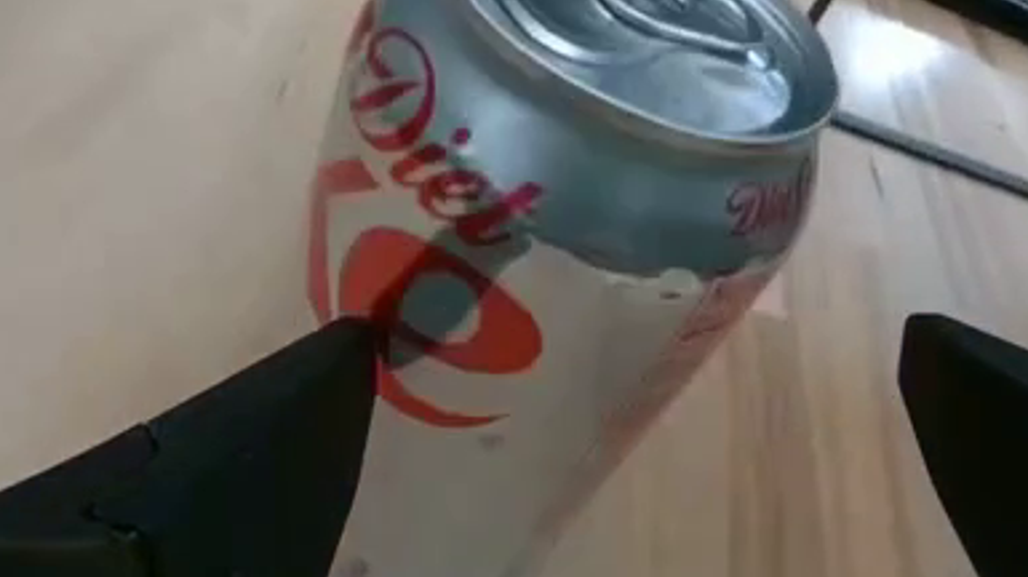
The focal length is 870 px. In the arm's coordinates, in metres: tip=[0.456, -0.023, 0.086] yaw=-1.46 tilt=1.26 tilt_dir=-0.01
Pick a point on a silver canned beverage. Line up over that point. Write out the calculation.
Silver canned beverage: pixel (583, 108)
Going straight down, the gripper lands at: (652, 343)
Gap right in the picture ~ -0.019 m
Gap up in the picture ~ 0.010 m
Picture right, in the arm's axes = (cos(yaw), sin(yaw)) = (cos(-1.46), sin(-1.46)) = (0.111, -0.994)
Picture up, in the arm's axes = (-sin(yaw), cos(yaw)) = (0.994, 0.111)
Move = gap right * picture right + gap up * picture up = -0.019 * (0.111, -0.994) + 0.010 * (0.994, 0.111) = (0.008, 0.020) m
Target = tip + move = (0.456, -0.023) + (0.008, 0.020) = (0.464, -0.003) m
Distance to move = sqrt(0.008**2 + 0.020**2) = 0.022 m
Lined up before moving (within 0.02 m)? 0.022 >= 0.02, so no
